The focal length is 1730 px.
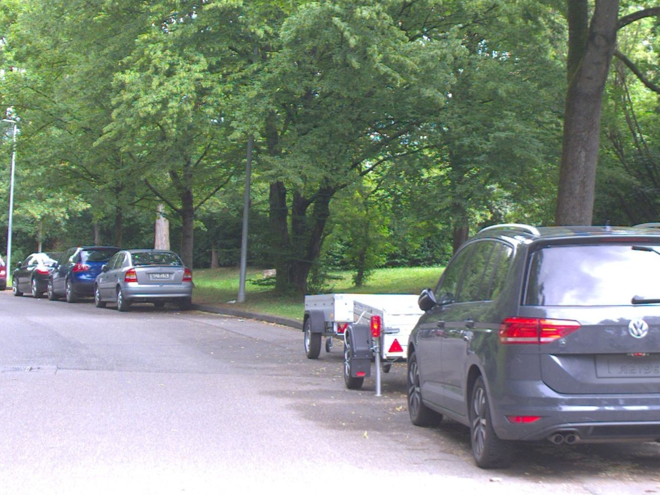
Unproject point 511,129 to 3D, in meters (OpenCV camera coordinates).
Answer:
(3.87, -2.51, 37.15)

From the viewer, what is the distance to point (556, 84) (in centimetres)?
3666

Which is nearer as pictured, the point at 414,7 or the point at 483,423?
the point at 483,423

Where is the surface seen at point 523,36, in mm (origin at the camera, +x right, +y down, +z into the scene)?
(4734, -5138, 42601)

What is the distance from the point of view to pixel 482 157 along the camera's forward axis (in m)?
36.2

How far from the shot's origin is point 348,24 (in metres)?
34.5

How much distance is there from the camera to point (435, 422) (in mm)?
14235

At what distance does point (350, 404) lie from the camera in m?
16.4

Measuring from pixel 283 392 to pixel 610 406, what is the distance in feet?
23.8

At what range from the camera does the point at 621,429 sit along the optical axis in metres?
10.9

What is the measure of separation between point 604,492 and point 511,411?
2.60 ft

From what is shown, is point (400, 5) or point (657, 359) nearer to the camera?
point (657, 359)

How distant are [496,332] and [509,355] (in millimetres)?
231

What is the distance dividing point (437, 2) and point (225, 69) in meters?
4.69

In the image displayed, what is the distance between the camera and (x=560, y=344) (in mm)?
10944

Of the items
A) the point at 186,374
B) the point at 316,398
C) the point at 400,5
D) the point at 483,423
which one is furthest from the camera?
the point at 400,5

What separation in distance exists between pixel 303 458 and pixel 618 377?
2389 mm

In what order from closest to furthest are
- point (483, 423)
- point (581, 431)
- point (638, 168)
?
point (581, 431) < point (483, 423) < point (638, 168)

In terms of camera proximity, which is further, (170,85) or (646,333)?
(170,85)

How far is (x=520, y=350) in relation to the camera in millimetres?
11109

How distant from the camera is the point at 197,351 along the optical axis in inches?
949

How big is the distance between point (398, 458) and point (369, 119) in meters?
25.4

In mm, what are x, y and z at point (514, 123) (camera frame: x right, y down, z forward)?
(3810, -2535, 35765)
